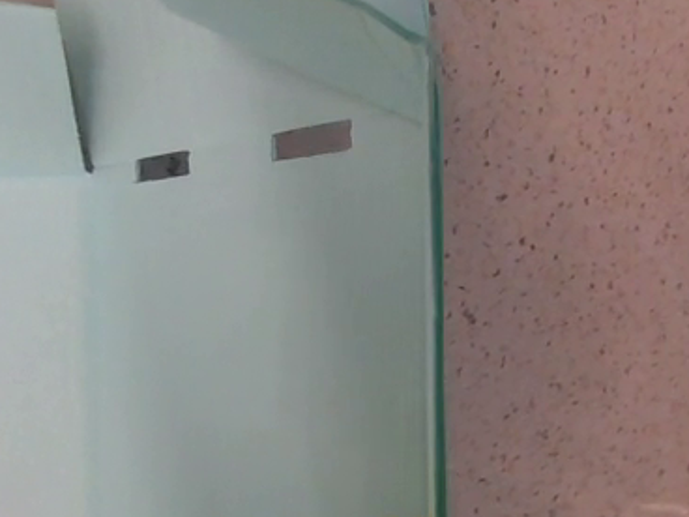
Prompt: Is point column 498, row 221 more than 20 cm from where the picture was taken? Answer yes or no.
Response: yes

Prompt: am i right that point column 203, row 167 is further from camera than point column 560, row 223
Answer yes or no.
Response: no

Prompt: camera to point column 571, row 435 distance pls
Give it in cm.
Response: 30.5 cm

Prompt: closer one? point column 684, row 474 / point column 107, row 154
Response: point column 107, row 154

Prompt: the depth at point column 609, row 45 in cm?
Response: 30.4 cm

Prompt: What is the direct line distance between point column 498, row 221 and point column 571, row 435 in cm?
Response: 10.3 cm

